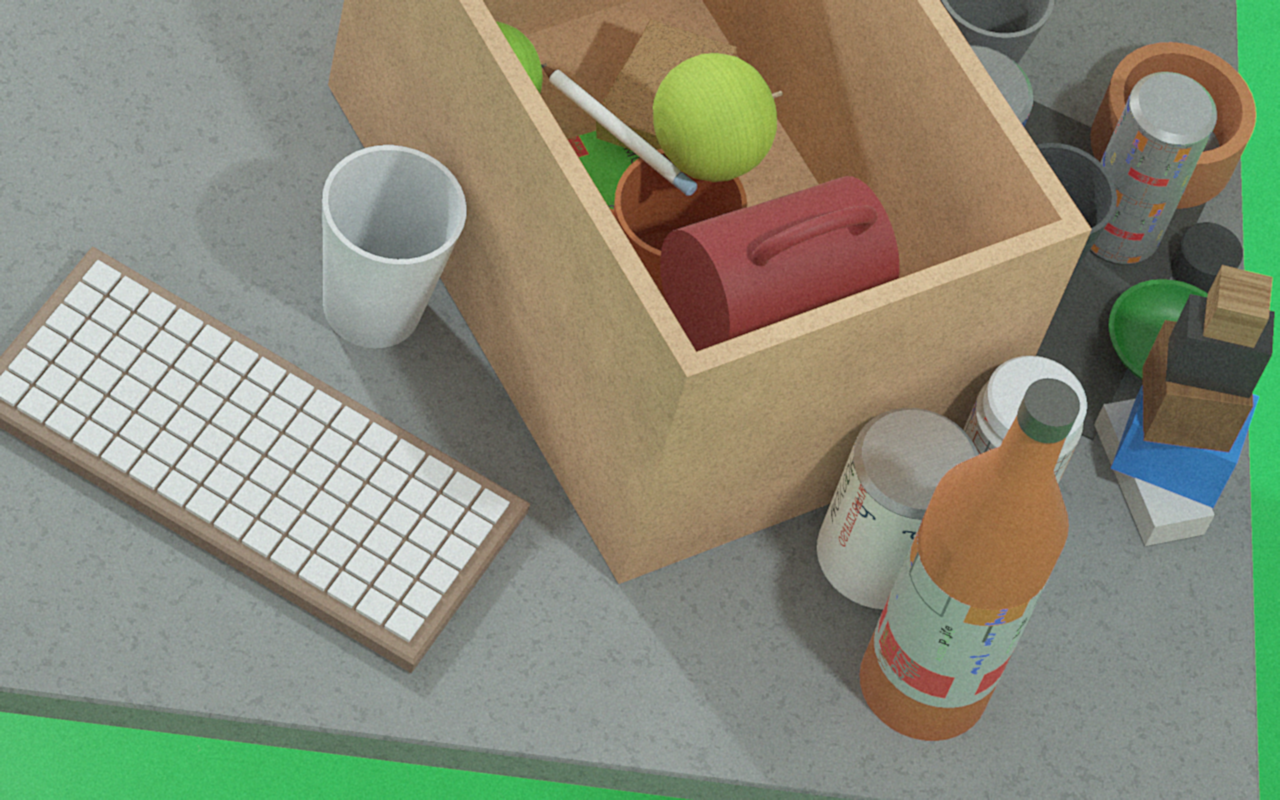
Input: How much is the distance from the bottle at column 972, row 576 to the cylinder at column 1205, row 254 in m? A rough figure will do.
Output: 0.4 m
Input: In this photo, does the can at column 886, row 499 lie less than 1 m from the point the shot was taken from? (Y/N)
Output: N
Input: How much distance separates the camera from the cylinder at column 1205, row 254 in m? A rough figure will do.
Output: 2.8 m
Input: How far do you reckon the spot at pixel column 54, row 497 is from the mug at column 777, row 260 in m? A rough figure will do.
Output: 0.4 m
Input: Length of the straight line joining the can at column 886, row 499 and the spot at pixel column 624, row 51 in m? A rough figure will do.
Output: 0.4 m
